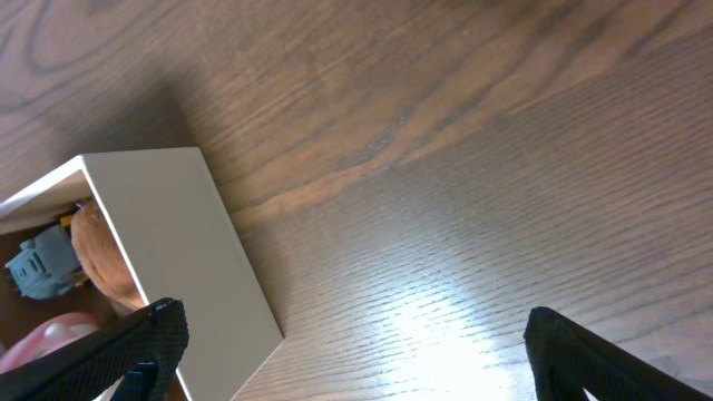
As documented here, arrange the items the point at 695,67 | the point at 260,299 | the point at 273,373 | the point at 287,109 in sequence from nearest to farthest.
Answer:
1. the point at 695,67
2. the point at 287,109
3. the point at 260,299
4. the point at 273,373

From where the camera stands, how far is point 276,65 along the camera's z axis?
0.278 meters

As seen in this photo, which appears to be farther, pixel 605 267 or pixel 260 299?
pixel 260 299

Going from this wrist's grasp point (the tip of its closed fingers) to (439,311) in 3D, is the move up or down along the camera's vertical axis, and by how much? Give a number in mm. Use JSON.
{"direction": "down", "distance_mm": 50}

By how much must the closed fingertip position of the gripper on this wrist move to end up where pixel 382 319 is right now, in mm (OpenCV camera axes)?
(24, 61, 193)

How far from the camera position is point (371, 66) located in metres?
0.257

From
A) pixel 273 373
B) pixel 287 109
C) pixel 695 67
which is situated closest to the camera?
pixel 695 67

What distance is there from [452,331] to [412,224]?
0.087 m

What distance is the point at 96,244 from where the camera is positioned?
0.792 ft

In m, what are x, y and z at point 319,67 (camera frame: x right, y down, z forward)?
(-0.025, -0.098, 0.268)

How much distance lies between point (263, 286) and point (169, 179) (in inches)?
4.68

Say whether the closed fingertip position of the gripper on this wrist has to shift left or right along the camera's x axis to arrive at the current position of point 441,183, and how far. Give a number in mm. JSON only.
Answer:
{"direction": "right", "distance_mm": 63}

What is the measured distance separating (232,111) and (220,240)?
0.105 metres

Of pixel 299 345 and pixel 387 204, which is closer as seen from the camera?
pixel 387 204

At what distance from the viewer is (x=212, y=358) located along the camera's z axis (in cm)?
24.1

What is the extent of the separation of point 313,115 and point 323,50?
0.155 ft

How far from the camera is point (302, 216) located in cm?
29.4

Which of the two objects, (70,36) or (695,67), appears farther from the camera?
(70,36)

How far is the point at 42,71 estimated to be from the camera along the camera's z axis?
352mm

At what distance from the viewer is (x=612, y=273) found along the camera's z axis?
0.232m

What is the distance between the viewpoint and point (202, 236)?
27.3cm

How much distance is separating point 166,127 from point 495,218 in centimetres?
28.4

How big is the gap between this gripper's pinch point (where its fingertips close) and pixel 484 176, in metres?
0.183

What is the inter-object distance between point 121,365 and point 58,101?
15.53 inches

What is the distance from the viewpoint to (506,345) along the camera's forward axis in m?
0.261

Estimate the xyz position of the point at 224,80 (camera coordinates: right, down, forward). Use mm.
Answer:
(-105, -97, 294)

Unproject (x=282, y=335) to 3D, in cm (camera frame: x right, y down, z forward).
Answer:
(-6.3, 12.1, 31.9)
